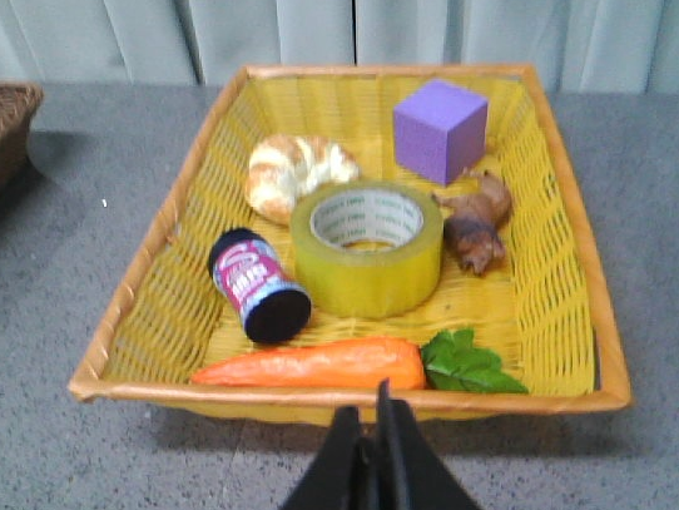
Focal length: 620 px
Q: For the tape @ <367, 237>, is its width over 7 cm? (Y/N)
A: Y
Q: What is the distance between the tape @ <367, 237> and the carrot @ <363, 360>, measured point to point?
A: around 16.1 cm
